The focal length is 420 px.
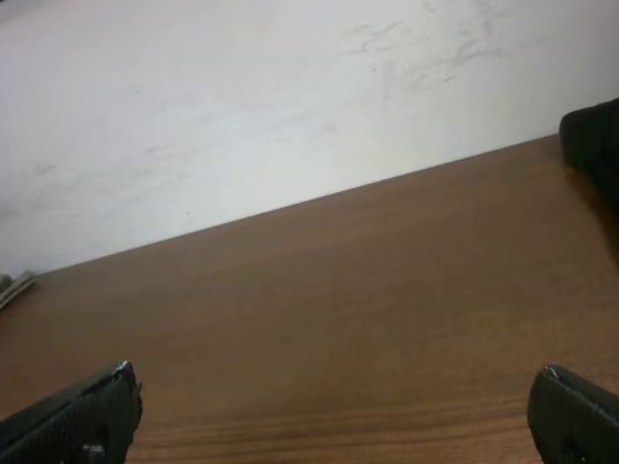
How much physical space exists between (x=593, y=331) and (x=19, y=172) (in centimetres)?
81.5

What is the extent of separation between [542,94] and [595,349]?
0.396m

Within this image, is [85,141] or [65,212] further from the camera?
[65,212]

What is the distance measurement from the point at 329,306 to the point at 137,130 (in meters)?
0.428

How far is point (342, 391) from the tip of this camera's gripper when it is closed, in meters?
0.238

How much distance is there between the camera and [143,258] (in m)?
0.696

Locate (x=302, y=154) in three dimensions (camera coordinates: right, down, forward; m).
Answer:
(-0.010, -0.116, 0.627)

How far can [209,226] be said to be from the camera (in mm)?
712

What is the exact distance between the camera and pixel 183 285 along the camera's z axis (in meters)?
0.562

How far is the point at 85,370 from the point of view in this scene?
1.541 ft

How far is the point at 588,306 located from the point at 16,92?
2.535 ft

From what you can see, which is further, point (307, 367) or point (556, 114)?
point (556, 114)

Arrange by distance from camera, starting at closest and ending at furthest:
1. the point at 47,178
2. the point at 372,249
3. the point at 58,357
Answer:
the point at 372,249, the point at 58,357, the point at 47,178

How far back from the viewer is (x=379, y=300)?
389 mm

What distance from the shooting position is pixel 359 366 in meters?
0.330

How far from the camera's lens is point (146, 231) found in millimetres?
733

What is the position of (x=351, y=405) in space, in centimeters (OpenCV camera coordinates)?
(3.1, 12.6, 30.1)

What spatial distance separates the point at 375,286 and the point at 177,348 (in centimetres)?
21.6

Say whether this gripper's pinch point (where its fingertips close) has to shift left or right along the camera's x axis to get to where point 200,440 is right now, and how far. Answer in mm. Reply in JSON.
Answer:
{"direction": "left", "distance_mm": 89}

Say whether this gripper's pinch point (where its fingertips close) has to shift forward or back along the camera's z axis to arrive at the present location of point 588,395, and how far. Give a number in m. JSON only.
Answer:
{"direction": "back", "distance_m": 0.022}

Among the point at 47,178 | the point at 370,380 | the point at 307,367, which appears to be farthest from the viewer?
the point at 47,178

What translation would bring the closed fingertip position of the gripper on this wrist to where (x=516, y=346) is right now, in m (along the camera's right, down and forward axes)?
(0.144, 0.048, 0.197)

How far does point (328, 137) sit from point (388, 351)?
36.2 cm

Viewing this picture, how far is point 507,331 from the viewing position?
30.5cm

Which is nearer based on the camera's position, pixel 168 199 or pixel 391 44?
pixel 391 44

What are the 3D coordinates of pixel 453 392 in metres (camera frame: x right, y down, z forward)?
(0.098, 0.110, 0.280)

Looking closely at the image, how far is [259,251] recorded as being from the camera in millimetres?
566
